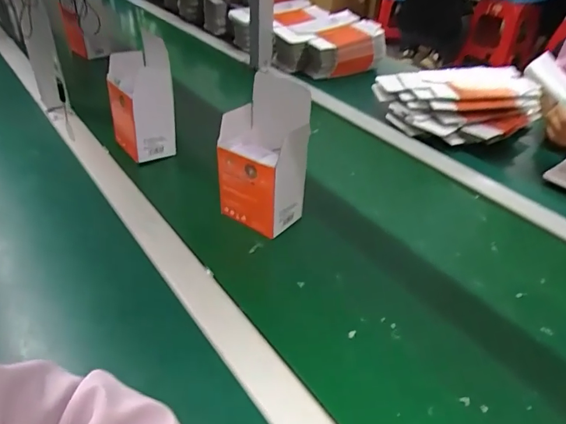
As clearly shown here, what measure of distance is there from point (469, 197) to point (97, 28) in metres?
0.86

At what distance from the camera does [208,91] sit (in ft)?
4.00

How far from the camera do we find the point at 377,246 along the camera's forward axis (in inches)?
20.91

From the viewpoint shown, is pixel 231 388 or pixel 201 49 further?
pixel 201 49

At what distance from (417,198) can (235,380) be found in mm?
392

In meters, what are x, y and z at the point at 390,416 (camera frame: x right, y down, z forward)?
(0.092, 0.175, 0.385)

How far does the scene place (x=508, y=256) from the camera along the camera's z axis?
54.4cm

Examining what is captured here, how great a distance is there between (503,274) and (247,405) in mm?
335

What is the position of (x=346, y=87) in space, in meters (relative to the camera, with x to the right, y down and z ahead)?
(0.142, -0.279, 1.011)

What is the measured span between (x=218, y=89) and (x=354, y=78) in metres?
0.37

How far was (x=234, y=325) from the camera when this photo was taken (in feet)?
1.46

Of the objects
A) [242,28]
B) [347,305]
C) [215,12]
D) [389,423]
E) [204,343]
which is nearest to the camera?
[389,423]

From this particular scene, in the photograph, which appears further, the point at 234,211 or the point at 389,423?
the point at 234,211

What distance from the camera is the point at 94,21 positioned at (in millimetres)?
1007

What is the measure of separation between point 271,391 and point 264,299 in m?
0.13

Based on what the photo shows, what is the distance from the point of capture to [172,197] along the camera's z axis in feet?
2.05

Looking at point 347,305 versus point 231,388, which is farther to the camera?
point 347,305

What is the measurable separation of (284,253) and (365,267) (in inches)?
3.71

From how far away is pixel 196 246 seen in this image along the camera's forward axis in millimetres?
560

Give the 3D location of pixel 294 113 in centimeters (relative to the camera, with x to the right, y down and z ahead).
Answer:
(1.2, -11.0, 50.8)

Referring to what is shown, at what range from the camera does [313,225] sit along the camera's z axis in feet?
1.88

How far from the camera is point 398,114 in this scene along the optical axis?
81.7 cm

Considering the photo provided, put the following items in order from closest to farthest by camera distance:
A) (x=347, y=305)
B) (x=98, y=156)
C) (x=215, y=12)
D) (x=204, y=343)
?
1. (x=204, y=343)
2. (x=347, y=305)
3. (x=98, y=156)
4. (x=215, y=12)
